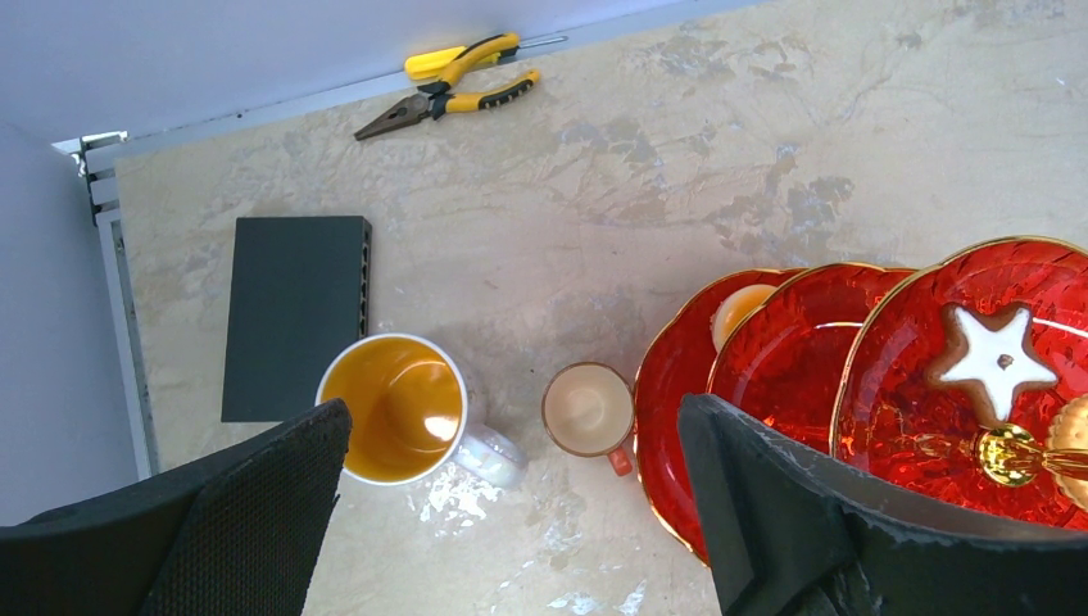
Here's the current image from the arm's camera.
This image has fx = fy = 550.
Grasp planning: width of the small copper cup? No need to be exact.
~6 cm
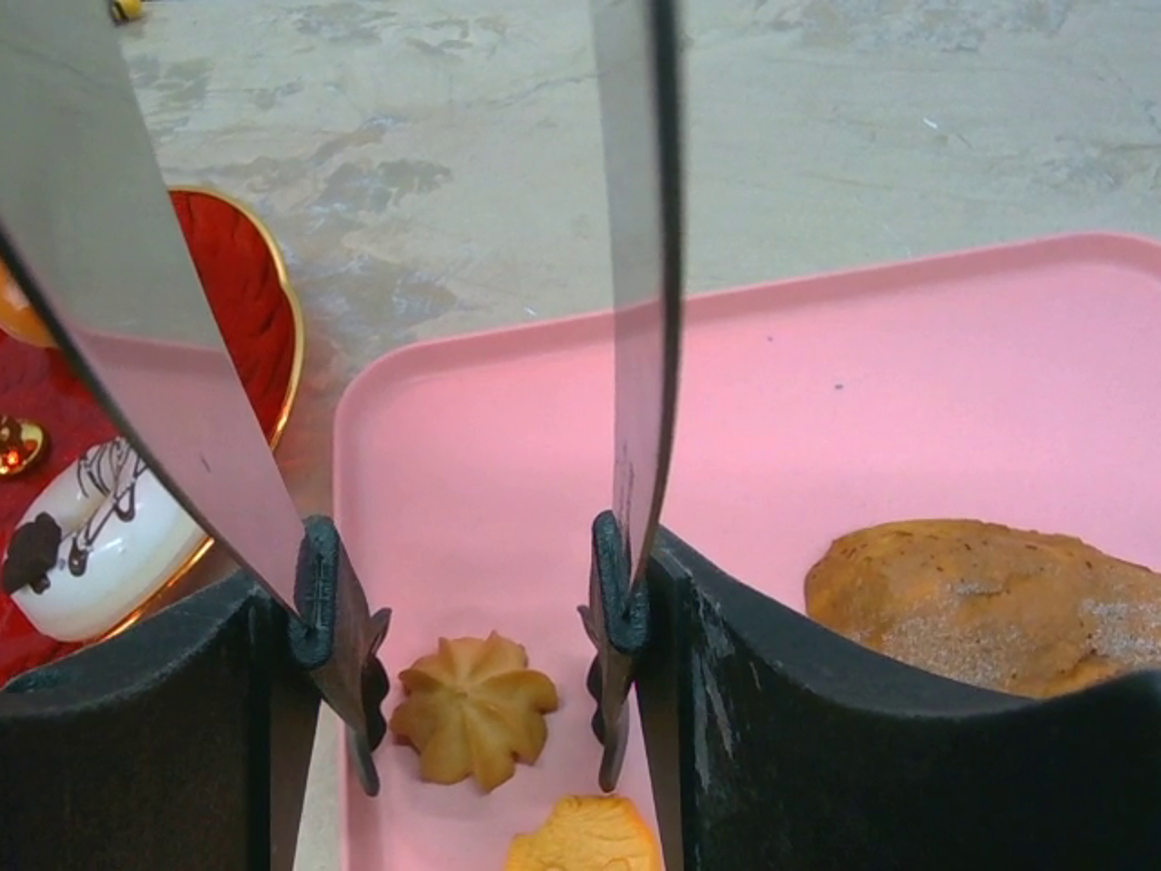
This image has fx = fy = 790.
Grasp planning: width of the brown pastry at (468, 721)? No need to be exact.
~4 cm
